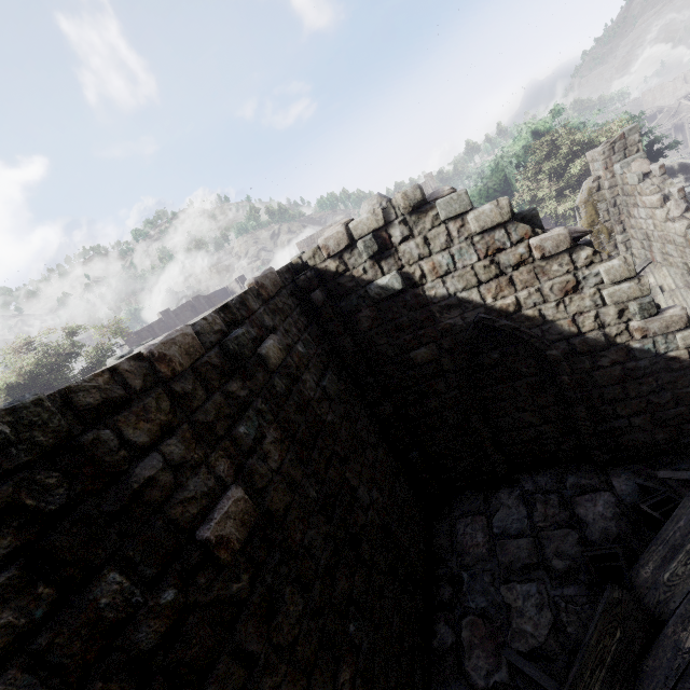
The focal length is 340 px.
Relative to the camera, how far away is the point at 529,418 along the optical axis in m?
7.64

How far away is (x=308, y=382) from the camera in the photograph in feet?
18.6

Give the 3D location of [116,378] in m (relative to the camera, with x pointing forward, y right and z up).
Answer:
(2.80, -1.85, -0.28)

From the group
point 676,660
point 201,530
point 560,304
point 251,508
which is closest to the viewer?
point 201,530

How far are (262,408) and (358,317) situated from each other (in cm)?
348

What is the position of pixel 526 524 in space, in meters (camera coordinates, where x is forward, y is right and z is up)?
(7.16, 3.77, -3.73)

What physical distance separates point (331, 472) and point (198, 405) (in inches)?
100

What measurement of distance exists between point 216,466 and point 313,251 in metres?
4.71

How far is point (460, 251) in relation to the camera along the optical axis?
6.34 m

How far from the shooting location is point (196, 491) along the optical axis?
309 cm

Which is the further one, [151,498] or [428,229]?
[428,229]

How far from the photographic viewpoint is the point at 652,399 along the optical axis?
6.70m

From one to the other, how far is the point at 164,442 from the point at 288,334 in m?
2.92

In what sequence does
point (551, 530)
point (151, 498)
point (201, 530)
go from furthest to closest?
point (551, 530)
point (201, 530)
point (151, 498)

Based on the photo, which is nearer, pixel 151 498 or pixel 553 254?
pixel 151 498

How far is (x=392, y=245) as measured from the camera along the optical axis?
656cm

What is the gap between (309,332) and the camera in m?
6.44

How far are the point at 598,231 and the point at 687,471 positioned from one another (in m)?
10.9

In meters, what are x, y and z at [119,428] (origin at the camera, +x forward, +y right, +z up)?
(2.68, -1.76, -0.65)

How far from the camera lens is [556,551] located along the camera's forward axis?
647cm

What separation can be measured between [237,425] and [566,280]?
19.7 feet

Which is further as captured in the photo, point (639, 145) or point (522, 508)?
point (639, 145)

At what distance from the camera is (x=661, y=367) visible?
6.43 metres
